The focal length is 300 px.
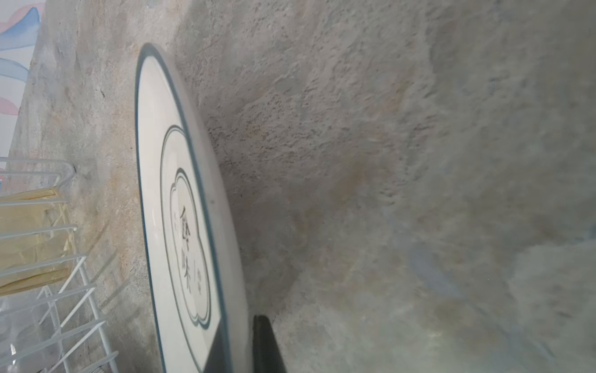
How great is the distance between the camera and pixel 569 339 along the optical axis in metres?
0.103

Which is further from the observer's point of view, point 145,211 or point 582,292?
point 145,211

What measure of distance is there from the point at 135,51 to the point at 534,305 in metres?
0.242

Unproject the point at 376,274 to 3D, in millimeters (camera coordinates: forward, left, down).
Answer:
(125, -29, 31)

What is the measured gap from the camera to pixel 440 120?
0.359ft

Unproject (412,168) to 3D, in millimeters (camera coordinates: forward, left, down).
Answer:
(115, -39, -6)

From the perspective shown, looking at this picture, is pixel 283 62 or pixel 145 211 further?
pixel 145 211

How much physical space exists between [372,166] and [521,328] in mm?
63

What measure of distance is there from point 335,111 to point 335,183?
0.091ft

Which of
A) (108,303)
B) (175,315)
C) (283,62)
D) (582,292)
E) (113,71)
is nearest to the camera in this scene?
(582,292)

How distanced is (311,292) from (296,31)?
109 mm

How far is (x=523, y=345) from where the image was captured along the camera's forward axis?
0.109m

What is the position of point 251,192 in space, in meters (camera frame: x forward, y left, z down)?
(0.151, 0.025, 0.003)

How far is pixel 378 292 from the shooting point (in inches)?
4.96

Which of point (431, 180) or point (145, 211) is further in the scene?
point (145, 211)

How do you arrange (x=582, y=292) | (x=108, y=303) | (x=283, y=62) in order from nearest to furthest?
(x=582, y=292), (x=283, y=62), (x=108, y=303)

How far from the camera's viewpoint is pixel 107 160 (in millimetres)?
232

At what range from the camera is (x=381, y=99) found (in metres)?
0.116

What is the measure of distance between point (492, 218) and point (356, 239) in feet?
0.143

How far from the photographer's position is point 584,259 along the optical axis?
0.099m

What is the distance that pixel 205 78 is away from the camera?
160 mm

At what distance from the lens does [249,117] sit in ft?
0.479

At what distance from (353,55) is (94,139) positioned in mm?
240
